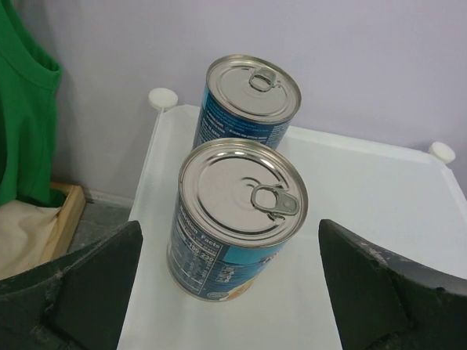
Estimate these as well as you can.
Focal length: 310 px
**Question:** Someone sees this photo reflected in a mirror. Which half, left or right, should they look at to find the round knob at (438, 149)?
**Answer:** left

**Question:** Splitting the image down the middle and listing items per half, on which half's list, right or left, does the round knob appear?
**Answer:** right

